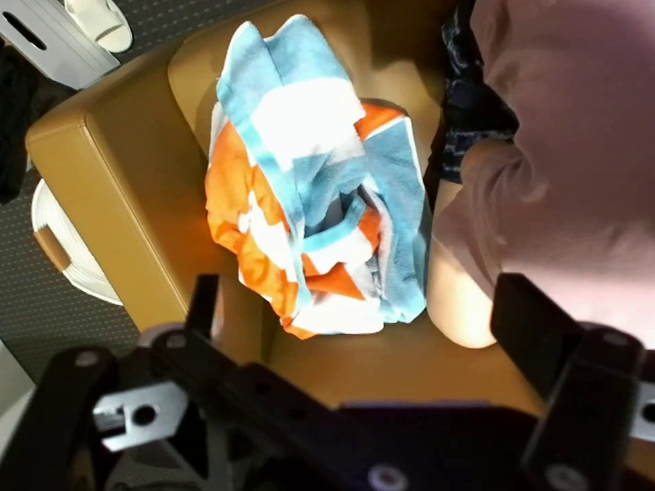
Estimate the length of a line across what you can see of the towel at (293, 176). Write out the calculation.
Physical size ≈ 32.2 cm
Opposite edges: (205, 183), (419, 167)
Size in pixels = √((419 − 205)² + (183 − 167)²) = 215 px
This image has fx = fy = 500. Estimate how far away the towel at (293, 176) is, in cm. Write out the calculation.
Distance from the camera = focal length × physical size / size in pixels = 500 × 32.2 / 215 = 74.9 cm
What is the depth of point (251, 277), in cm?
79.0
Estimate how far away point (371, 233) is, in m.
0.750
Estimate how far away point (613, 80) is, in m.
0.301
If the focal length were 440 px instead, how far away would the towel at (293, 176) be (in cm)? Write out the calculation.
Distance from the camera = focal length × physical size / size in pixels = 440 × 32.2 / 215 = 65.9 cm
